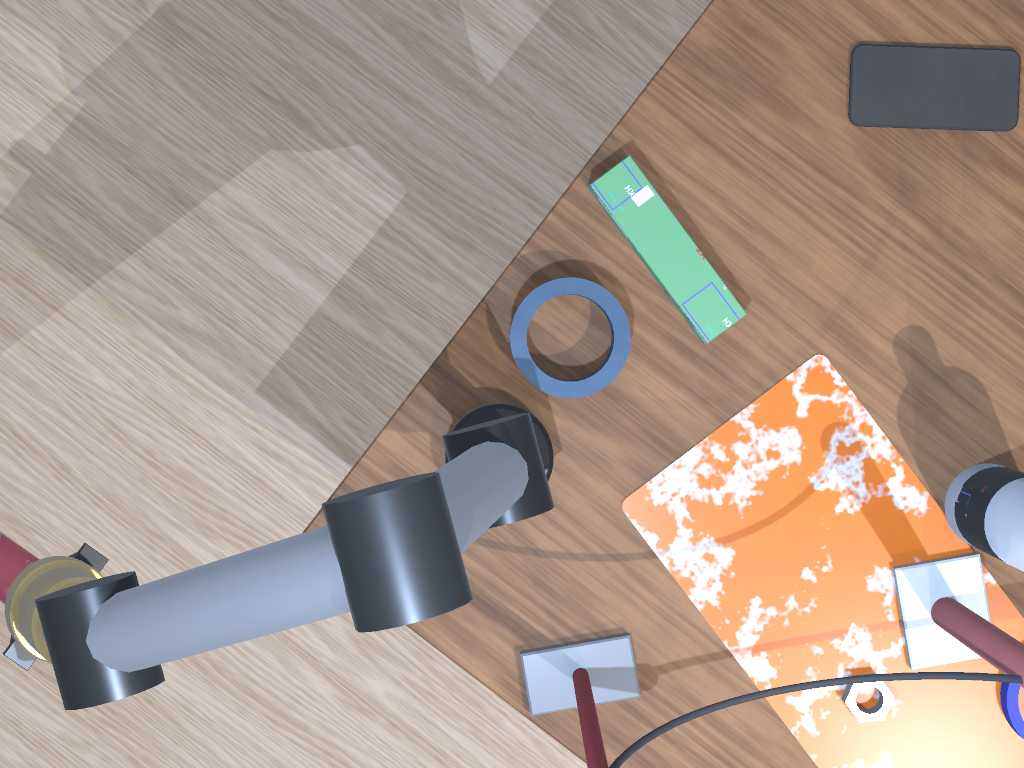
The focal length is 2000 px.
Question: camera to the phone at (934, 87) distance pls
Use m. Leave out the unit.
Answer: 1.76

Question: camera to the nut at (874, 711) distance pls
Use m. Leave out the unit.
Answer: 1.77

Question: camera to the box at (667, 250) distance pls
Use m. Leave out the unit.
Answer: 1.74

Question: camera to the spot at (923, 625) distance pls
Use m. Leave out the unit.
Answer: 1.77

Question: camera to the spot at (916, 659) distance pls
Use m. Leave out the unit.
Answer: 1.77

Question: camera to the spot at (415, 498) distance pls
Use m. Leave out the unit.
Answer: 1.17

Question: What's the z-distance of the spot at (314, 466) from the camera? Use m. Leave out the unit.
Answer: 2.69

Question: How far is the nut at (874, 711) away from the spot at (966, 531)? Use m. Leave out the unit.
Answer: 0.19

